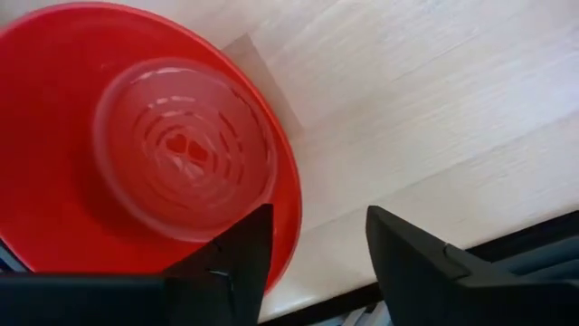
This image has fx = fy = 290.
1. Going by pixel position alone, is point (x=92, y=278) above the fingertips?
no
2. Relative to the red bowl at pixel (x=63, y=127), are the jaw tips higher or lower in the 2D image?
lower
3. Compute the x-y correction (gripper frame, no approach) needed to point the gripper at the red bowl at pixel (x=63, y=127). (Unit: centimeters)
10.6 centimeters to the left and 2.9 centimeters up
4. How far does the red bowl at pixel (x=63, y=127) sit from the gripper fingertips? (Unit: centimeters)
11.2 centimeters
